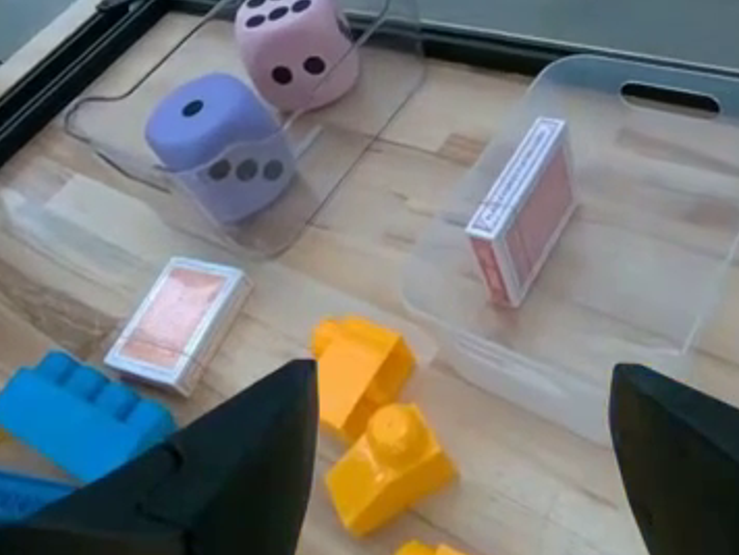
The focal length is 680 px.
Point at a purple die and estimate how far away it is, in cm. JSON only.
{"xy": [216, 138], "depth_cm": 46.1}
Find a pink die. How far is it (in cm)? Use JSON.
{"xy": [293, 42], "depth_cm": 52.3}
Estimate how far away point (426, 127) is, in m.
0.526
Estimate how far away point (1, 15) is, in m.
3.181
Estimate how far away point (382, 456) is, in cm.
32.8
